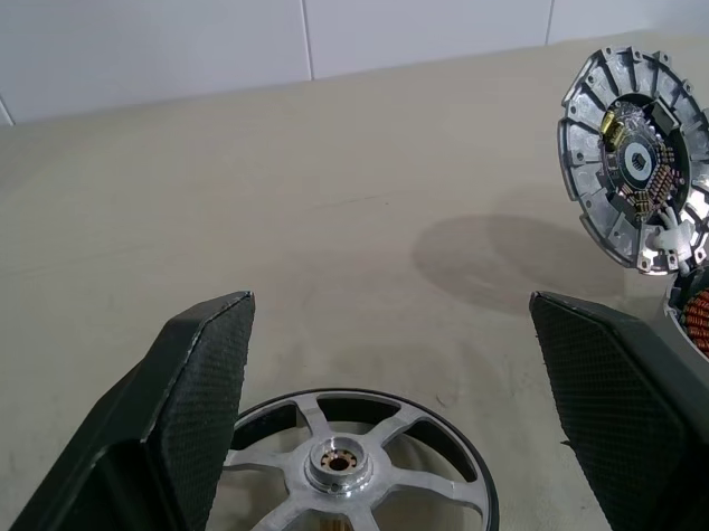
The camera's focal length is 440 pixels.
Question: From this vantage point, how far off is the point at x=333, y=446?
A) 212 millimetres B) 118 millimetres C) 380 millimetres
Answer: B) 118 millimetres

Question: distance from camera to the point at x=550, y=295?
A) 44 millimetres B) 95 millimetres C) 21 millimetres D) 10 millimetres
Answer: B) 95 millimetres

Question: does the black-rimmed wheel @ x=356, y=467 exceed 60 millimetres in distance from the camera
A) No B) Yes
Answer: B) Yes

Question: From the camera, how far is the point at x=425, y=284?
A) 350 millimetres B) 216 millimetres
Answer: B) 216 millimetres

